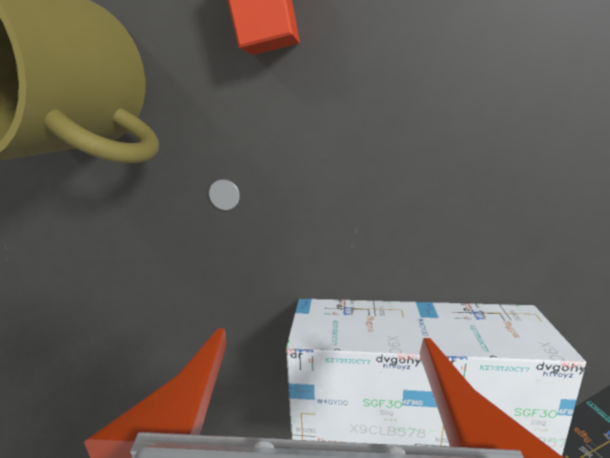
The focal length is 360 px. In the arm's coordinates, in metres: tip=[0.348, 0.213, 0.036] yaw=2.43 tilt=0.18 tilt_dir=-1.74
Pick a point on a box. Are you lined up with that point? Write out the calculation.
Box: at (386, 381)
Where the gripper would land: (333, 244)
Error right in the image ≈ 0.036 m
Error up in the image ≈ -0.059 m
Image right, in the arm's axes = (cos(yaw), sin(yaw)) = (cos(2.43), sin(2.43)) = (-0.757, 0.653)
Image up, in the arm's axes = (-sin(yaw), cos(yaw)) = (-0.653, -0.757)
Move = error right · image right + error up · image up = 0.036 · (-0.757, 0.653) + (-0.059) · (-0.653, -0.757) = (0.011, 0.068) m
Goal = tip + move = (0.348, 0.213) + (0.011, 0.068) = (0.359, 0.281) m
Distance to move = √(0.011² + 0.068²) = 0.069 m
Lined up (within 0.02 m)? 0.069 ≥ 0.02, so no
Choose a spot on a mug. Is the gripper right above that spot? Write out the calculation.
Mug: at (70, 81)
Where the gripper would land: (333, 244)
Error right in the image ≈ -0.125 m
Error up in the image ≈ 0.098 m
Image right, in the arm's axes = (cos(yaw), sin(yaw)) = (cos(2.43), sin(2.43)) = (-0.757, 0.653)
Image up, in the arm's axes = (-sin(yaw), cos(yaw)) = (-0.653, -0.757)
Move = error right · image right + error up · image up = -0.125 · (-0.757, 0.653) + 0.098 · (-0.653, -0.757) = (0.031, -0.156) m
Goal = tip + move = (0.348, 0.213) + (0.031, -0.156) = (0.379, 0.057) m
Distance to move = √(0.031² + (-0.156)²) = 0.159 m
Lined up (within 0.02 m)? 0.159 ≥ 0.02, so no
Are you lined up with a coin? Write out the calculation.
Coin: at (224, 194)
Where the gripper would land: (333, 244)
Error right in the image ≈ -0.076 m
Error up in the image ≈ 0.033 m
Image right, in the arm's axes = (cos(yaw), sin(yaw)) = (cos(2.43), sin(2.43)) = (-0.757, 0.653)
Image up, in the arm's axes = (-sin(yaw), cos(yaw)) = (-0.653, -0.757)
Move = error right · image right + error up · image up = -0.076 · (-0.757, 0.653) + 0.033 · (-0.653, -0.757) = (0.036, -0.075) m
Goal = tip + move = (0.348, 0.213) + (0.036, -0.075) = (0.384, 0.138) m
Distance to move = √(0.036² + (-0.075)²) = 0.083 m
Lined up (within 0.02 m)? 0.083 ≥ 0.02, so no
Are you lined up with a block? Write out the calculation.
Block: at (263, 24)
Where the gripper would land: (333, 244)
Error right in the image ≈ -0.042 m
Error up in the image ≈ 0.128 m
Image right, in the arm's axes = (cos(yaw), sin(yaw)) = (cos(2.43), sin(2.43)) = (-0.757, 0.653)
Image up, in the arm's axes = (-sin(yaw), cos(yaw)) = (-0.653, -0.757)
Move = error right · image right + error up · image up = -0.042 · (-0.757, 0.653) + 0.128 · (-0.653, -0.757) = (-0.052, -0.124) m
Goal = tip + move = (0.348, 0.213) + (-0.052, -0.124) = (0.296, 0.089) m
Distance to move = √((-0.052)² + (-0.124)²) = 0.134 m
Lined up (within 0.02 m)? 0.134 ≥ 0.02, so no
